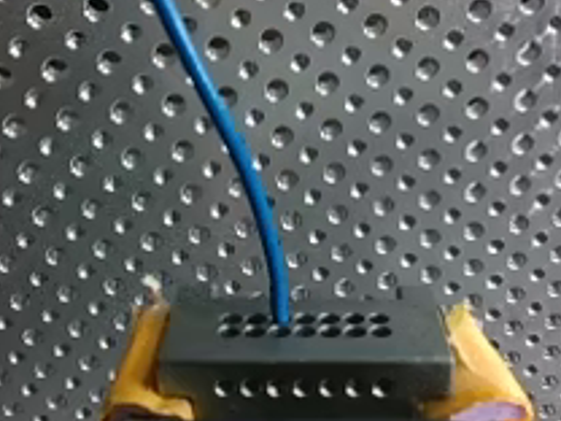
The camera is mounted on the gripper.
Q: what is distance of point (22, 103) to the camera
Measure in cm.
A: 30.7
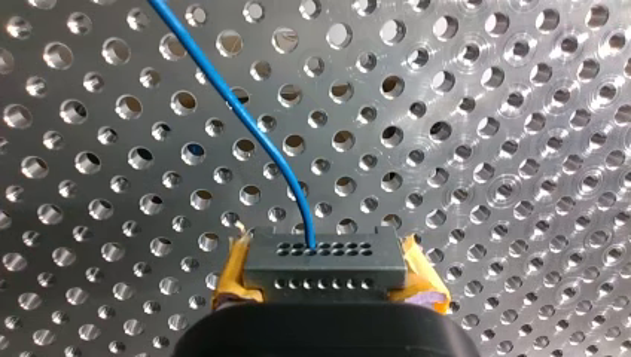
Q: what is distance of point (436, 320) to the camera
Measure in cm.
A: 8.4
